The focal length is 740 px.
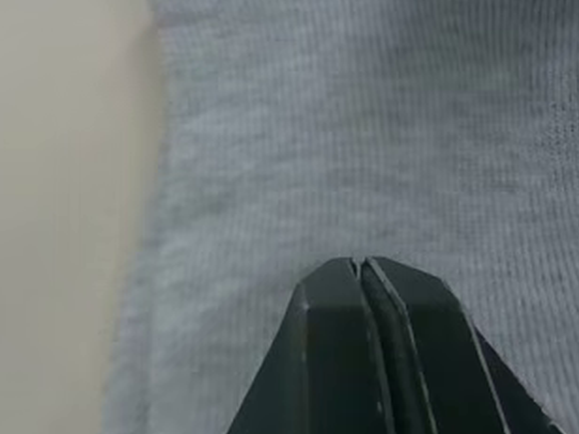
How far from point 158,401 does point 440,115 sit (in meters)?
0.056

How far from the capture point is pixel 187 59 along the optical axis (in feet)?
0.388

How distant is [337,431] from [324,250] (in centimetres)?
4.0

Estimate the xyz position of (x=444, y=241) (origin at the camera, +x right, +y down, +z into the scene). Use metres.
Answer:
(0.021, 0.003, 0.100)

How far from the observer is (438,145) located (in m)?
0.106

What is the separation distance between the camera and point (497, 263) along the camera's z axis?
9.8 centimetres

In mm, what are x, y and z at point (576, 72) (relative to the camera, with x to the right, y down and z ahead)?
(41, -21, 107)

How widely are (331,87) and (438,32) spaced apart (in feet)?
0.059

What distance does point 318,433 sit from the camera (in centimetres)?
6.1

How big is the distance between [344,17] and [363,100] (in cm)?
1.4

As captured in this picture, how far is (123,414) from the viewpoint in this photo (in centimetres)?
9.7

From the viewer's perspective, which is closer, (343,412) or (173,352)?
(343,412)

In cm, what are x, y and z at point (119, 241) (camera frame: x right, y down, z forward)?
(-2.5, 0.4, 10.8)

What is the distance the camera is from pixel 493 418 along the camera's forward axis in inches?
2.50

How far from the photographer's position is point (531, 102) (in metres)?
0.106

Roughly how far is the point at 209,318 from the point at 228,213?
0.016 m

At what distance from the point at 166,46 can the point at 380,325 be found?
0.067 meters

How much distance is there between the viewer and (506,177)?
103mm

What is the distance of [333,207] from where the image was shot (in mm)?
103

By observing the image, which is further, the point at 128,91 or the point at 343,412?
the point at 128,91
